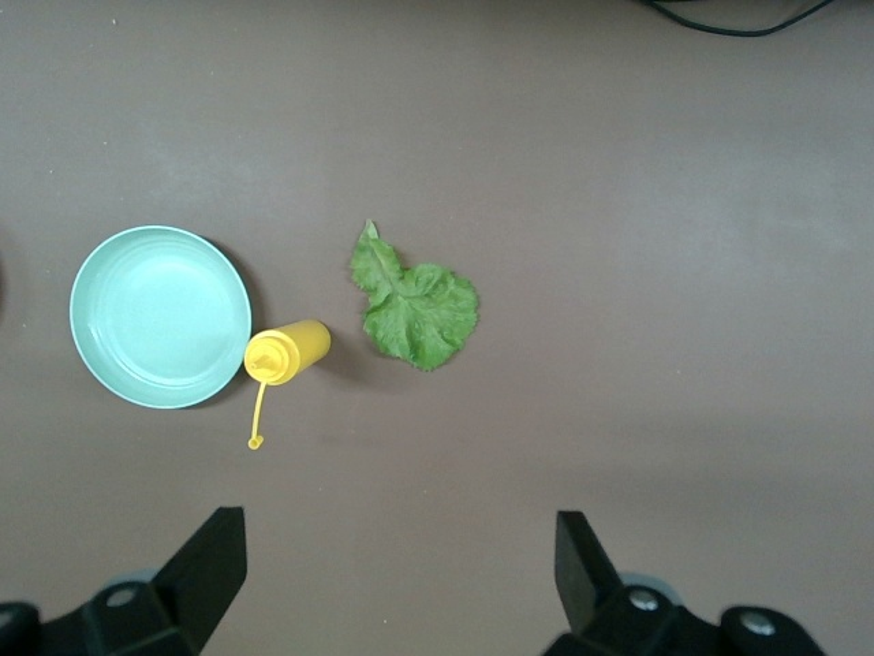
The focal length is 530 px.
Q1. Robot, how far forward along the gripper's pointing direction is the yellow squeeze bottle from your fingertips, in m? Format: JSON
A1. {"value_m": 0.280}

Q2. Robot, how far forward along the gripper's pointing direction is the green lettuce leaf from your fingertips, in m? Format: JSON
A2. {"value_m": 0.414}

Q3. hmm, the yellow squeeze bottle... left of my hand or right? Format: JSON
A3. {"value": "left"}

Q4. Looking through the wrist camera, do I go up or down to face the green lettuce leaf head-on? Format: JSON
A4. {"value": "up"}

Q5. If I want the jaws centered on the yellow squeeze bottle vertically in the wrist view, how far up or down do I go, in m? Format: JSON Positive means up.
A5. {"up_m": 0.010}

